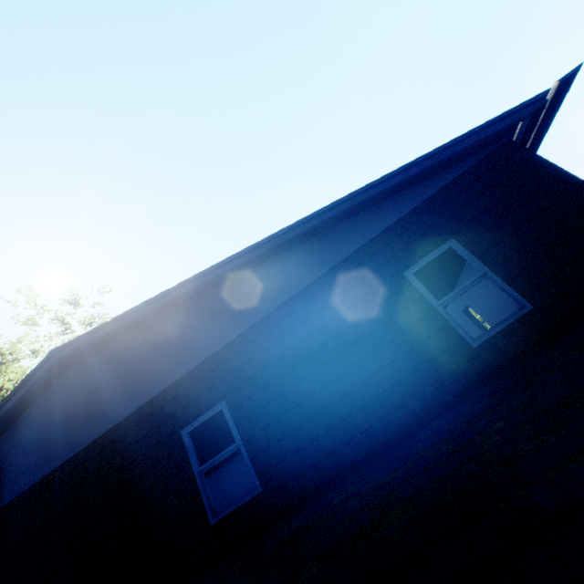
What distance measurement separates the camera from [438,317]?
471 cm

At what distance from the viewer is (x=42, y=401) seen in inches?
274

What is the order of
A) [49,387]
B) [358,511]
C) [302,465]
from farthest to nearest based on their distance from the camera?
1. [49,387]
2. [302,465]
3. [358,511]

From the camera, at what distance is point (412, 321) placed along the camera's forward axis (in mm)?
4816

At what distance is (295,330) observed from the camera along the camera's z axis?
545cm

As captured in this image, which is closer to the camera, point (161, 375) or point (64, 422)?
point (161, 375)

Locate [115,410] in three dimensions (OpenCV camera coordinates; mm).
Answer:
(-3732, 2498, 6172)

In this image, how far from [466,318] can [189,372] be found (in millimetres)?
11084

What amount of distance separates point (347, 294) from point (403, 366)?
5.09 feet

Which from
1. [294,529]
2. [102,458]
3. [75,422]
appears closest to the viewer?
[294,529]

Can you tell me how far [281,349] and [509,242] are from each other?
423cm

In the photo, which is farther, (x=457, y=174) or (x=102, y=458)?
(x=102, y=458)

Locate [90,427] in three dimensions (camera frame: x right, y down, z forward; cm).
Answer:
(-429, 289, 623)

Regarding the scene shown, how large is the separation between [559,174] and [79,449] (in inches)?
410

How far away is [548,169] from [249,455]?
23.0ft

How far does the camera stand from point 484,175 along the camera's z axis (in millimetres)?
5297

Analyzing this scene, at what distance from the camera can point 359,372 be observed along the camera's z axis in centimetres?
481

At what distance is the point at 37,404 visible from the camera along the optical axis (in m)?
6.98

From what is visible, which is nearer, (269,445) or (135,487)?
(269,445)

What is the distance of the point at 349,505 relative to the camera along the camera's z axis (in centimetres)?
340

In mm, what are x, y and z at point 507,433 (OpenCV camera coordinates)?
(1992, 1310, 2695)

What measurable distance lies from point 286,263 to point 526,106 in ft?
16.0

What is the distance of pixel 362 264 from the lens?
5473 mm
